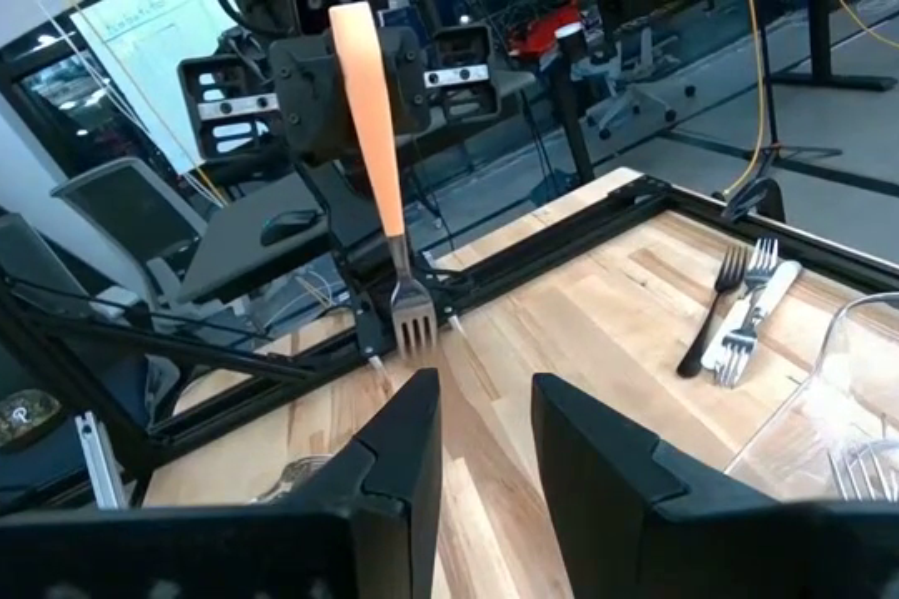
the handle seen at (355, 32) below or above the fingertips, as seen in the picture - Above
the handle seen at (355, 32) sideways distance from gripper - Left 5.4 centimeters
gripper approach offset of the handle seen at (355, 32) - 17.7 centimeters
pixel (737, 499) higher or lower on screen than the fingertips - Lower
